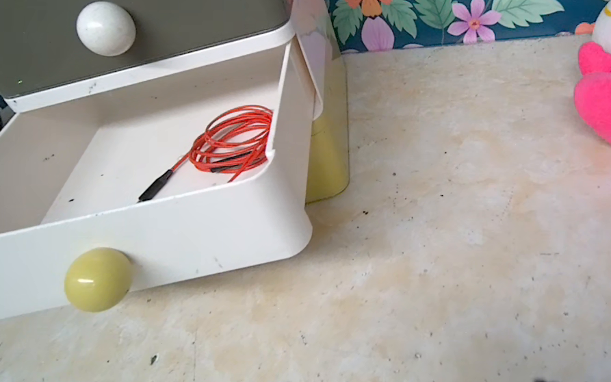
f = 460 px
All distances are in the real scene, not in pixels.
How far is it from the point at (82, 160) over to the point at (18, 3)? 11.5 cm
Say the depth of the point at (29, 291). 28.7 cm
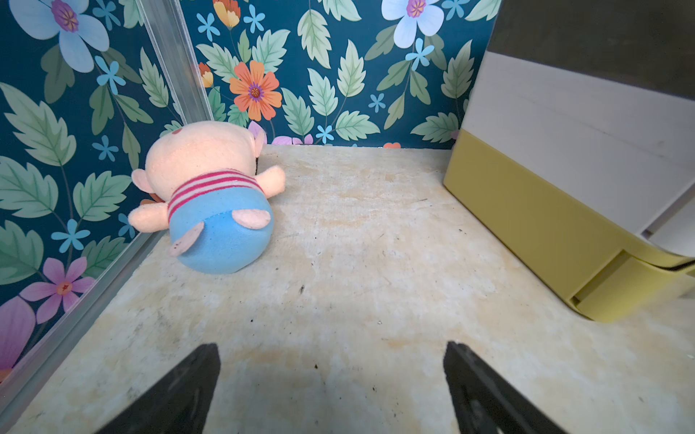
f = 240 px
How far is it from the point at (75, 278) over to the point at (362, 34)? 45.7 cm
Say the depth of the point at (362, 34). 35.9 cm
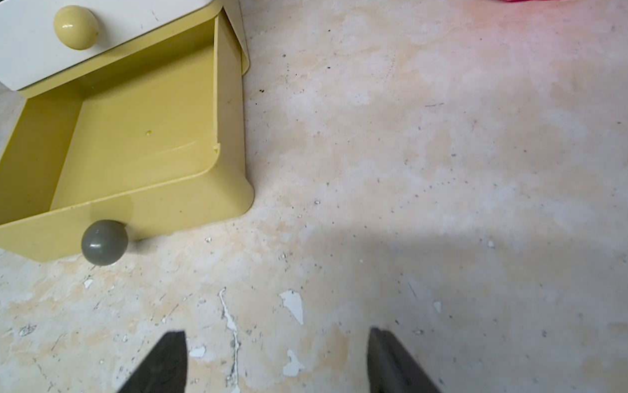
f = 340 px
How far is it from the point at (305, 195) over to the point at (45, 15)? 22.6 cm
Say the depth of the point at (58, 25). 20.0 cm
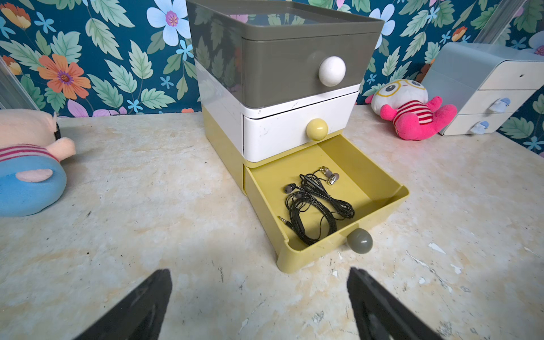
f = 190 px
How far is it from the point at (123, 42) over to the point at (273, 47)? 40.4 cm
Say the depth of the point at (41, 16). 35.3 cm
